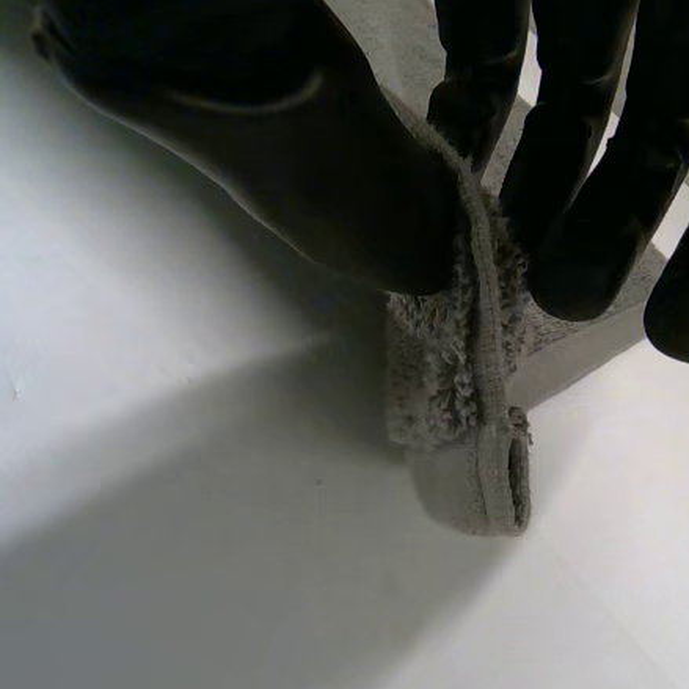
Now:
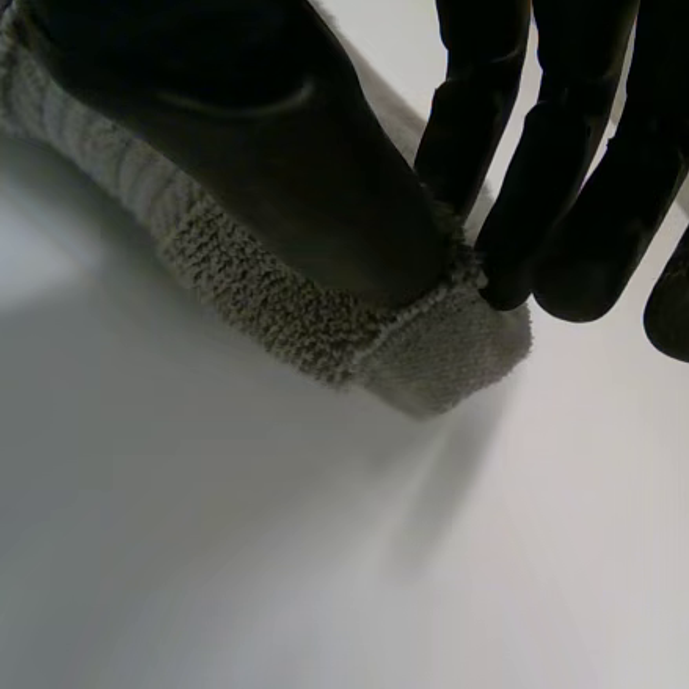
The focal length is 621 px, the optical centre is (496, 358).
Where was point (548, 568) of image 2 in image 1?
out of view
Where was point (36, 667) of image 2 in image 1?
out of view
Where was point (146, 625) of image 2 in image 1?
out of view
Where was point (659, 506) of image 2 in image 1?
out of view
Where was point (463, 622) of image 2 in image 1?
out of view
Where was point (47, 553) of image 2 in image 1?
out of view
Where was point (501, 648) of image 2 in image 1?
out of view
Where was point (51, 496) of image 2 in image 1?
out of view
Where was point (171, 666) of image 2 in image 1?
out of view
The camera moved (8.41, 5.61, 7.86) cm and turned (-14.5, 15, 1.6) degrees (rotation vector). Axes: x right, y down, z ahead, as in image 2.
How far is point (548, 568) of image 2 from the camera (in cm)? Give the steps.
In image 1: out of view, so can't triangulate
Depth ~ 22.4 cm
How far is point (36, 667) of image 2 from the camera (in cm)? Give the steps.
In image 1: out of view, so can't triangulate
Depth ~ 10.9 cm
